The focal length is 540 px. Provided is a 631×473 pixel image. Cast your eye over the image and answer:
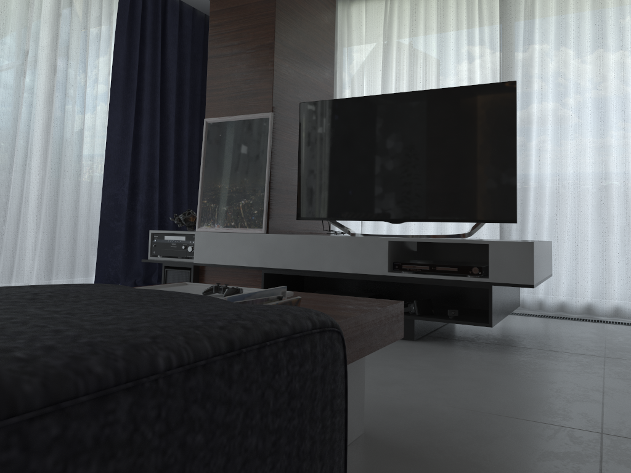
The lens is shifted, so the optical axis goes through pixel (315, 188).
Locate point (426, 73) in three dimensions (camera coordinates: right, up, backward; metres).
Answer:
(0.88, 0.91, -4.31)

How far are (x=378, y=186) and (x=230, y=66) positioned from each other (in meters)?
1.20

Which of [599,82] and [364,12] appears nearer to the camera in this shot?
[599,82]

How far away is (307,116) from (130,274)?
7.13 ft

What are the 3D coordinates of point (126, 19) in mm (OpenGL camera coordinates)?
(-1512, 1346, -4344)

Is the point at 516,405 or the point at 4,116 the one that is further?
the point at 4,116

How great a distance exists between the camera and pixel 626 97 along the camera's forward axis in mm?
3609

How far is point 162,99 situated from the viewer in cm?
473

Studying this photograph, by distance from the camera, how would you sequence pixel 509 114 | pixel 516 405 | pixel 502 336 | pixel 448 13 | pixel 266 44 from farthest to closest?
pixel 448 13, pixel 266 44, pixel 502 336, pixel 509 114, pixel 516 405

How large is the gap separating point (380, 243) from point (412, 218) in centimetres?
26

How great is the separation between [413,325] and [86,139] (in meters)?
2.80

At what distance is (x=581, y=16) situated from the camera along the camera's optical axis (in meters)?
3.79

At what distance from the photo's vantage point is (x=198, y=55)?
201 inches

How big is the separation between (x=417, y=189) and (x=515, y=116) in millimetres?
605

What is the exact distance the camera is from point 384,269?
2.71 meters

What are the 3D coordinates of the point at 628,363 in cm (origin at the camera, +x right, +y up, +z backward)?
(134, -75, -232)

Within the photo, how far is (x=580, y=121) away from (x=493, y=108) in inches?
53.9

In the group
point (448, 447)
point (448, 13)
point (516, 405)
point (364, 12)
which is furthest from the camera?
point (364, 12)

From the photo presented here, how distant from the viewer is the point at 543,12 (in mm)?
3895

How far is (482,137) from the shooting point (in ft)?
8.97

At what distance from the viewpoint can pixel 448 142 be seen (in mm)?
2813

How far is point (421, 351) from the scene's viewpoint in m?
2.44
